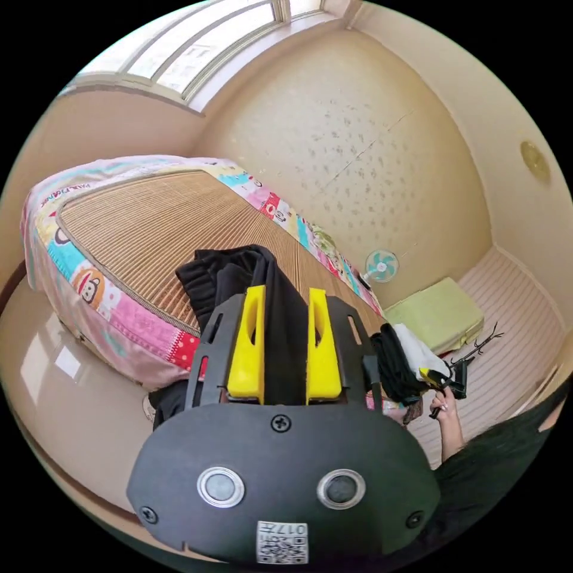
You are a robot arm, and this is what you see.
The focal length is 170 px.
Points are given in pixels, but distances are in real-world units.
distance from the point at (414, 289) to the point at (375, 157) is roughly 195 cm
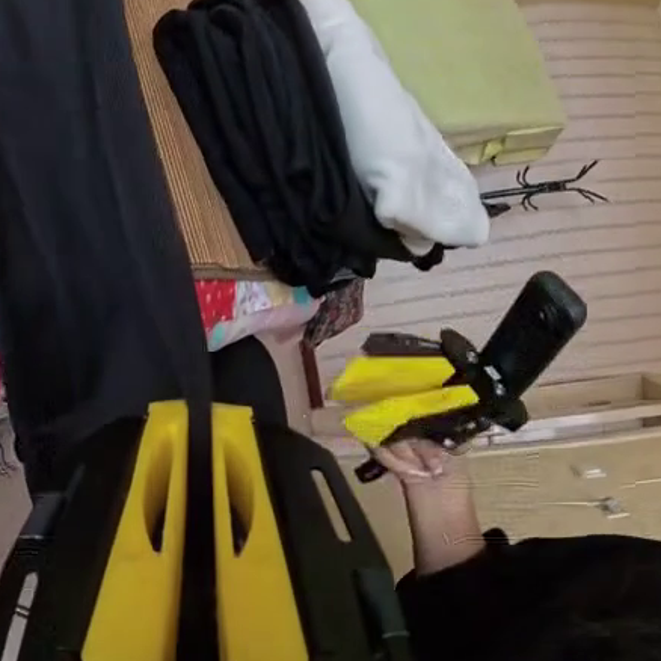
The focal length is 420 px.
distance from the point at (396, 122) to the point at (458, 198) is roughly 16 cm
